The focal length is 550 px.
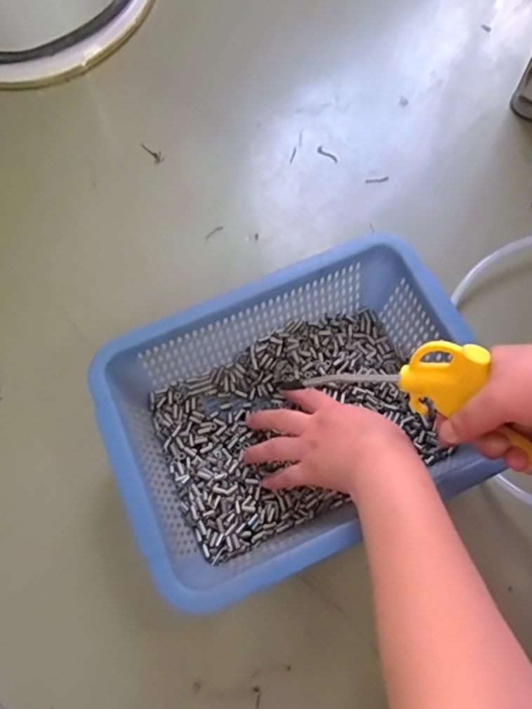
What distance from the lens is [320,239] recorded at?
625 millimetres

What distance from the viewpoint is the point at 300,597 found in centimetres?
47.9

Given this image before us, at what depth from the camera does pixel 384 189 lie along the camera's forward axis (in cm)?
64.2

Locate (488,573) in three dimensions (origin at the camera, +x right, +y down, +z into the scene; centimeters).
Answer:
(19.4, 19.1, 48.1)

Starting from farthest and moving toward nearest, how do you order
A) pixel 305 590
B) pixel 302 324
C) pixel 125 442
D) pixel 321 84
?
1. pixel 321 84
2. pixel 302 324
3. pixel 305 590
4. pixel 125 442

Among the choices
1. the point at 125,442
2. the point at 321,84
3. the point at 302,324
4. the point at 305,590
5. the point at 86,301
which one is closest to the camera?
the point at 125,442

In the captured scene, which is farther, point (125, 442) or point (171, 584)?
point (125, 442)

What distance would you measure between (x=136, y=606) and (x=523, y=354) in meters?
0.375

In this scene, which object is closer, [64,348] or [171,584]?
[171,584]

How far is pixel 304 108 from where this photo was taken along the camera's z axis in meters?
0.694

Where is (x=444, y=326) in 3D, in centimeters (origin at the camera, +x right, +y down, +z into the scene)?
(14.9, -2.4, 46.2)

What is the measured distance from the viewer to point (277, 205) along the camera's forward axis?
2.039 ft

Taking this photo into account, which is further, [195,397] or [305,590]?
[195,397]

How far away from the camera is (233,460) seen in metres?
0.508

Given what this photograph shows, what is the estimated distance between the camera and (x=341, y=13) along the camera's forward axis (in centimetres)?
78.9

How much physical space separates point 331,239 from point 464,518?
12.81 inches

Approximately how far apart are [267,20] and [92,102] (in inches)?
11.63

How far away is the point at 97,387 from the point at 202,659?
0.796 feet

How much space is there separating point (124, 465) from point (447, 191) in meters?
0.479

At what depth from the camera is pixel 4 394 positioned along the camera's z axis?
1.832 ft

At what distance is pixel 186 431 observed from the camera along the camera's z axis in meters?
0.516

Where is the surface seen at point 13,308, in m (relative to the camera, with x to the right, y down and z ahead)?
(-0.272, -0.050, 0.594)

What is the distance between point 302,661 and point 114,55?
2.522ft
